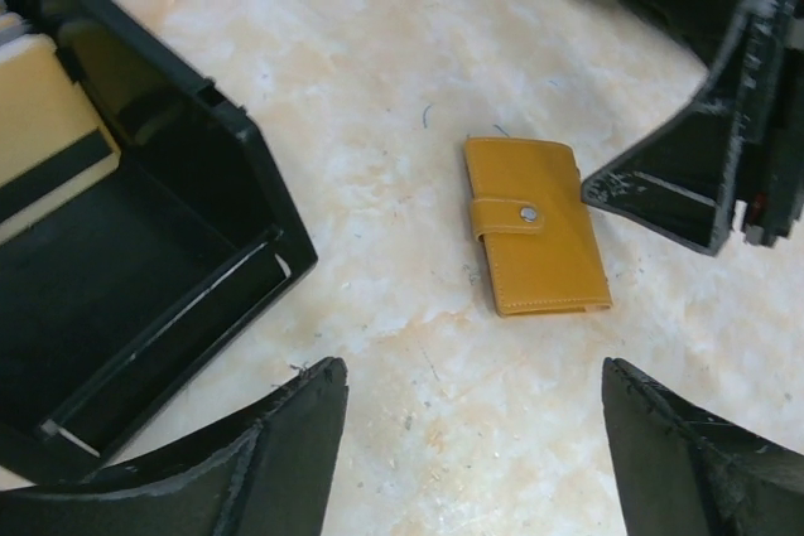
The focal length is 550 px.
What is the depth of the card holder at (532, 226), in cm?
32.4
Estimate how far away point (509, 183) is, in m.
0.305
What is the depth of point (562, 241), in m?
0.308
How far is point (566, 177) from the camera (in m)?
0.325
